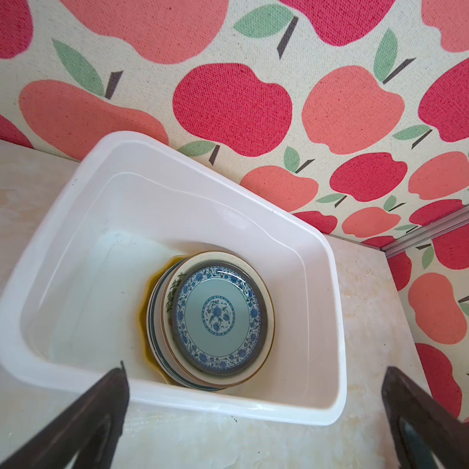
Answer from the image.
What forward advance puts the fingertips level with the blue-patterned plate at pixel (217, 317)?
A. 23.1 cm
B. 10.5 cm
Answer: A
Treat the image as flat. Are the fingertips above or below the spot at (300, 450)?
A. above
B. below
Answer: A
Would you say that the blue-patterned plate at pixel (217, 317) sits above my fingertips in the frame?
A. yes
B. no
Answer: A
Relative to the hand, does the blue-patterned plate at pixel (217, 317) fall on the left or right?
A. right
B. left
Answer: B
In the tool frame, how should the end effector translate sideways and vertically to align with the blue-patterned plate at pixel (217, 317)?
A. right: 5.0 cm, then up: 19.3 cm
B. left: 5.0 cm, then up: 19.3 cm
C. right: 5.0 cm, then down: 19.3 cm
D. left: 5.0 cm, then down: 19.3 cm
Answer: D
